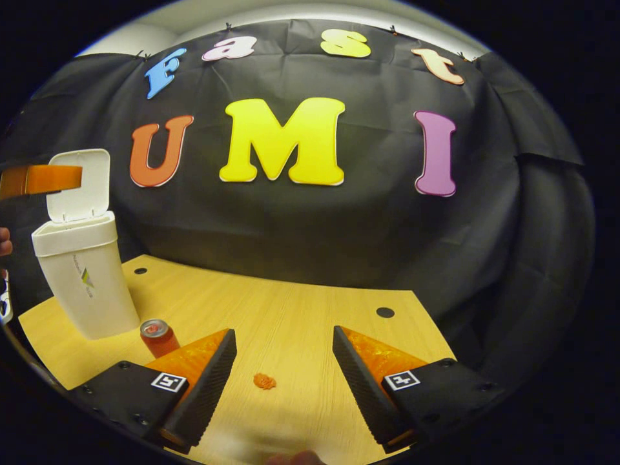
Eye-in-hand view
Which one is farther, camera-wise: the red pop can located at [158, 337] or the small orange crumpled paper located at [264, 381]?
The small orange crumpled paper.

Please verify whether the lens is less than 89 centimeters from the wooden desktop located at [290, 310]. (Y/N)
Y.

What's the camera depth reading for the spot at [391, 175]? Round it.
49 centimeters.

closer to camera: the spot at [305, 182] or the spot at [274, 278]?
The spot at [305, 182].

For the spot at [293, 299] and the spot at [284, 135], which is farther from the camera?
The spot at [293, 299].

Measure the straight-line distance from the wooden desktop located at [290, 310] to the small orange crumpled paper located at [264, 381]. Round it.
25 centimeters.

